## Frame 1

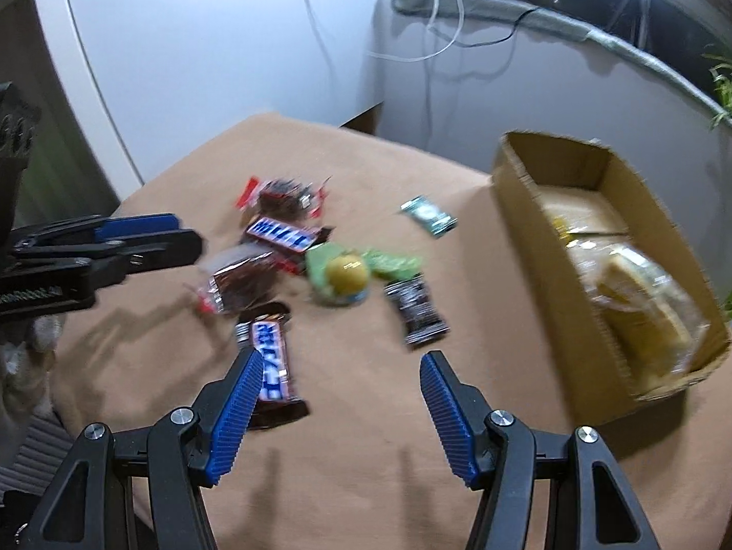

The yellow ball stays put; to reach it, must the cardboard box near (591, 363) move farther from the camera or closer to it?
farther
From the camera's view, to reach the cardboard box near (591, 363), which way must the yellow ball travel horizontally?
right
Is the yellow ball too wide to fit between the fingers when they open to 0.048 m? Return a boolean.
false
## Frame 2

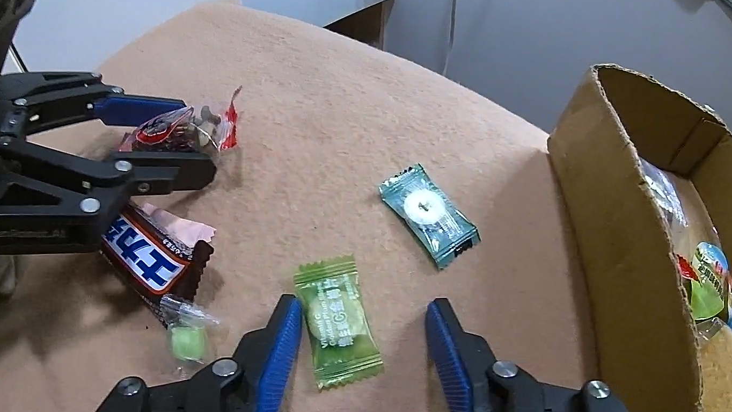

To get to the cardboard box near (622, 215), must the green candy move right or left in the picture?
right
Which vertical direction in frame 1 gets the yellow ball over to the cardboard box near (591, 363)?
down
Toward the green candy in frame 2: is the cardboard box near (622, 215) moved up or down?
down
